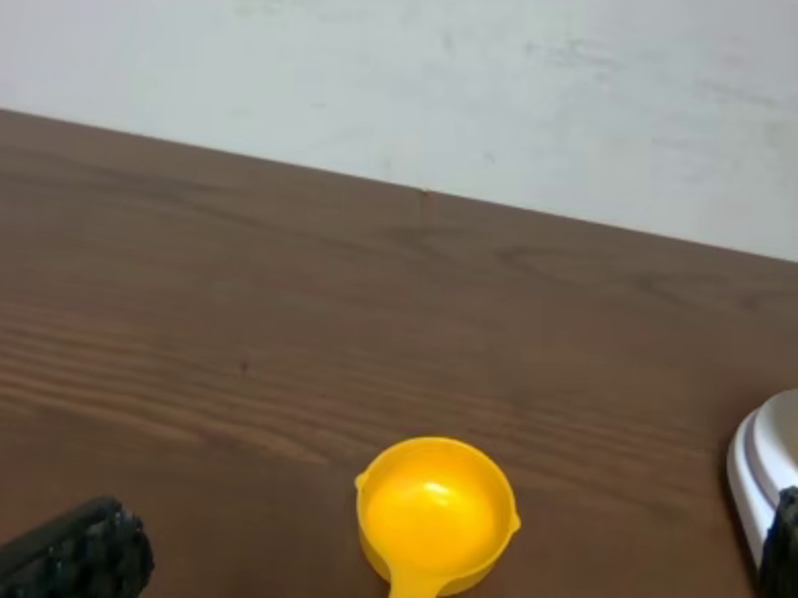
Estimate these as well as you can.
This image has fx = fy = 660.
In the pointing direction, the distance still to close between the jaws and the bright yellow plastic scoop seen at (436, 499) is 156mm.
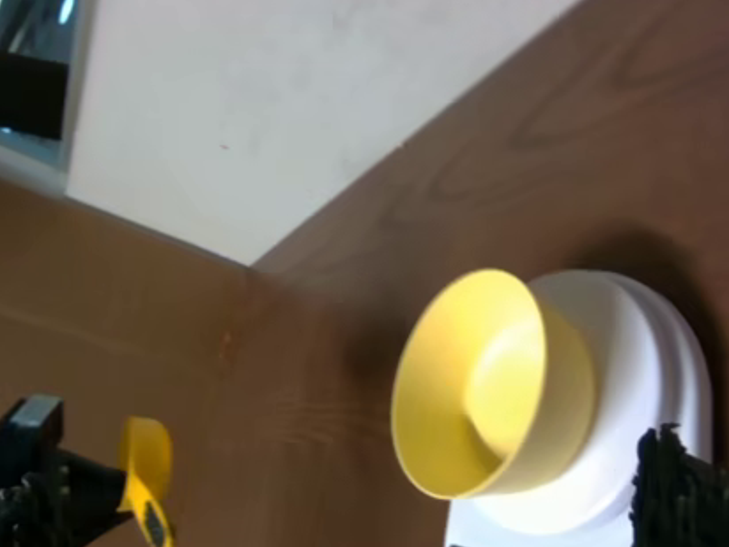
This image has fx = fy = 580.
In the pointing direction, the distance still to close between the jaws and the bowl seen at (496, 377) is 216mm.
